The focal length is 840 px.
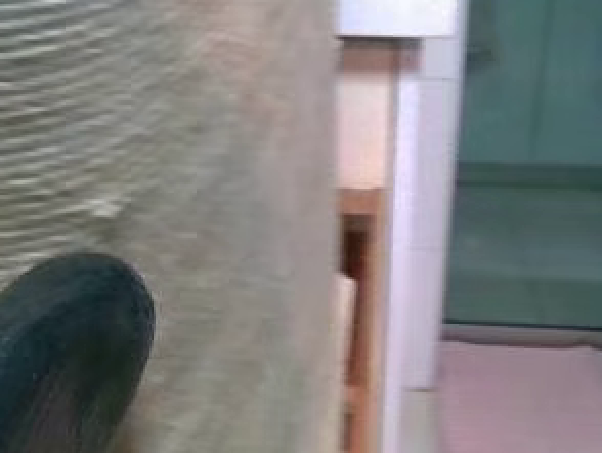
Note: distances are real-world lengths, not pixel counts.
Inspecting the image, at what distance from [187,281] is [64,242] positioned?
3.2 centimetres

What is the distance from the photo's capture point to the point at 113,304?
0.301 feet

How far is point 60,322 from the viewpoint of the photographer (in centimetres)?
8.0

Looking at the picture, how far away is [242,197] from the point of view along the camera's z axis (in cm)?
16.5

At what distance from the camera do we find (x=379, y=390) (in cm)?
76.9

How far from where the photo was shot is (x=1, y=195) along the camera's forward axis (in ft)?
0.345

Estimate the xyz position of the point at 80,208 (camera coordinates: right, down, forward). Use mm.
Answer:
(-30, -2, 112)

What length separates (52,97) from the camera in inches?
4.10

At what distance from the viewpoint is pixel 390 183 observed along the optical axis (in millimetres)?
684

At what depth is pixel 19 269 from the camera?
110mm

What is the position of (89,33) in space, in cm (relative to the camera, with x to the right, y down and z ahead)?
(-2.7, -2.4, 10.6)

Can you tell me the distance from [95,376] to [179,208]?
2.04 inches

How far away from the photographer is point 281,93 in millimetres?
195

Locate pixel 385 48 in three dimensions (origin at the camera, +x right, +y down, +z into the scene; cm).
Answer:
(6.4, -13.6, 63.9)

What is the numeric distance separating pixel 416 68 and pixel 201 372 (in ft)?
1.742

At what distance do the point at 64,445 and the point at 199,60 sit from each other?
0.253 ft
